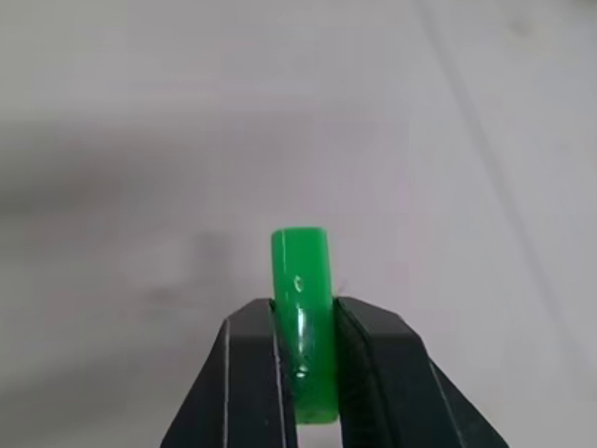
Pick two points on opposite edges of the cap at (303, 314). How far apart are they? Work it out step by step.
True size ~ 3.3 cm
Endpoints: (299, 226), (310, 423)
Size in pixels = sqrt((310 - 299)**2 + (423 - 226)**2) = 197 px
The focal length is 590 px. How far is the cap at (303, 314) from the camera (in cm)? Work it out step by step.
Distance = focal length * true size / size in pixels = 590 * 3.3 / 197 = 9.9 cm
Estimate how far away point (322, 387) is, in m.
0.09
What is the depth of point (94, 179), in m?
0.14
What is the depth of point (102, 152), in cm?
14.4
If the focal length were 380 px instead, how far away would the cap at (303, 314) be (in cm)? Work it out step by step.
Distance = focal length * true size / size in pixels = 380 * 3.3 / 197 = 6.4 cm
